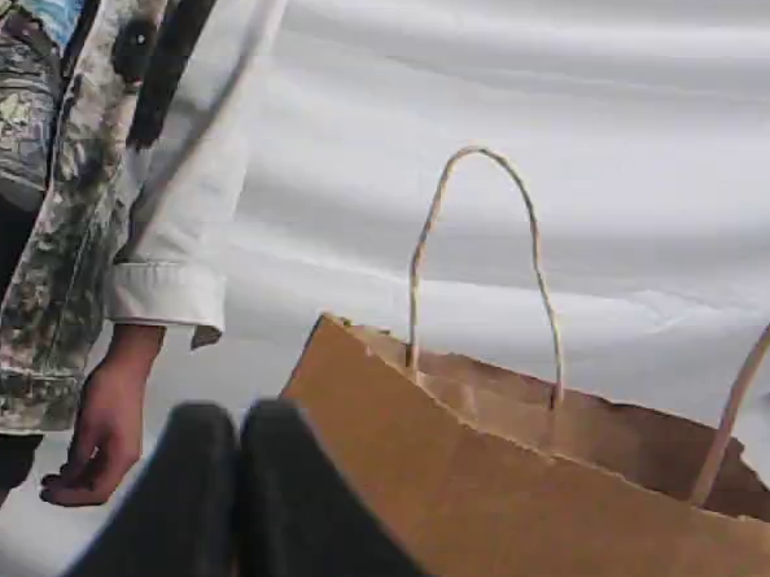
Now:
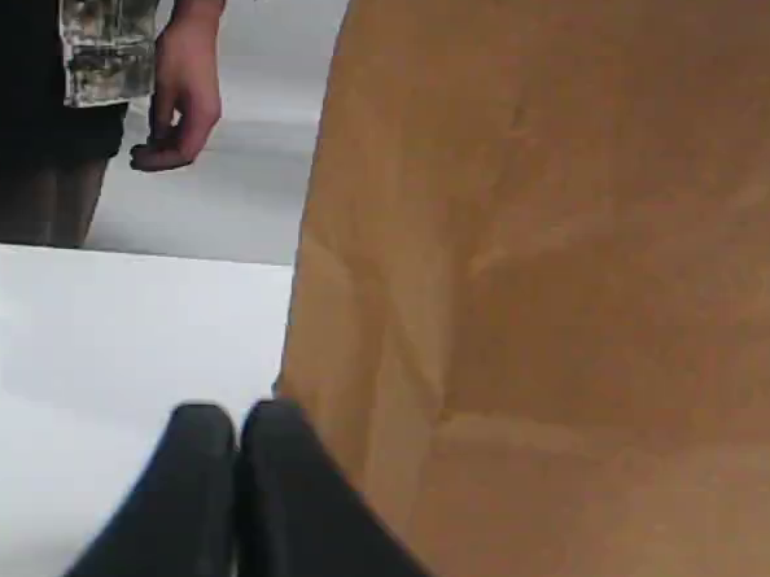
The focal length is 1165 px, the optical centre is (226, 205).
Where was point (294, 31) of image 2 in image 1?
[221, 378]
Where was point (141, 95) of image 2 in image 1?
[60, 429]
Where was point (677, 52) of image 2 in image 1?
[548, 555]
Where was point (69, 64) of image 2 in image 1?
out of view
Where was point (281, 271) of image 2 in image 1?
out of view
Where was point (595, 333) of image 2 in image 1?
out of view
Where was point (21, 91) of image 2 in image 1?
out of view
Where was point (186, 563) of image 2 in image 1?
on the gripper
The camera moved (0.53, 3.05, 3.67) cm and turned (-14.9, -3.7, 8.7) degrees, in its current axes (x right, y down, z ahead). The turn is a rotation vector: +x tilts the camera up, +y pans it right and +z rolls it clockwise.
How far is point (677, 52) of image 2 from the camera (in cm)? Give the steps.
In image 1: (548, 555)
Lens distortion: small
Corrected for the turn = (548, 555) rotated by (14.9, 3.7, -8.7) degrees = (643, 190)
Disparity in y = 190 - 52 = 138 px
Pixels from centre = 190 - 205 = -15 px
Depth = (focal length × move down - pixels from centre × move ahead) / disparity = (1165 × 3.05 - (-15) × 3.67) / 138 = (3553.25 - (-55.05)) / 138 = 3608.3 / 138 = 26.1 cm
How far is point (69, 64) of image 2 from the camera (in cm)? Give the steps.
In image 1: out of view, so can't triangulate
Depth ≈ 87.3 cm
